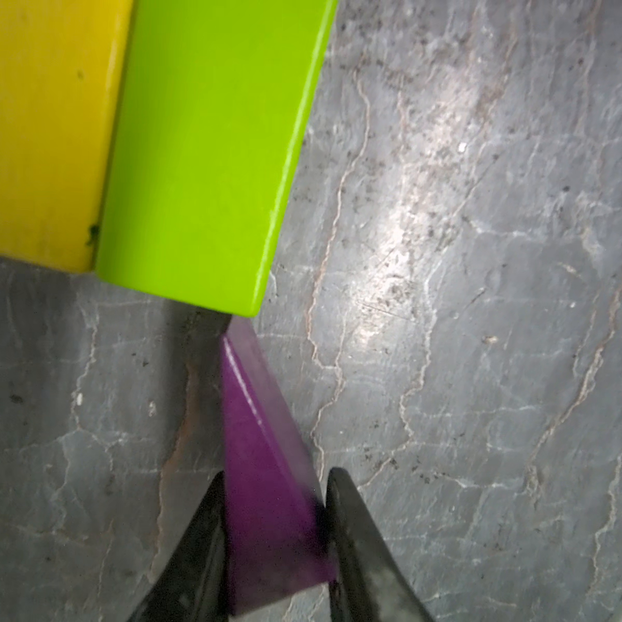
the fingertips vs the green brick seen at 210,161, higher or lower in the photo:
lower
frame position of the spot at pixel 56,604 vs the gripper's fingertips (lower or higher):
lower
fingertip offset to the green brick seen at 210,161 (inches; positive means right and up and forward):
-0.4, 3.2, -0.1
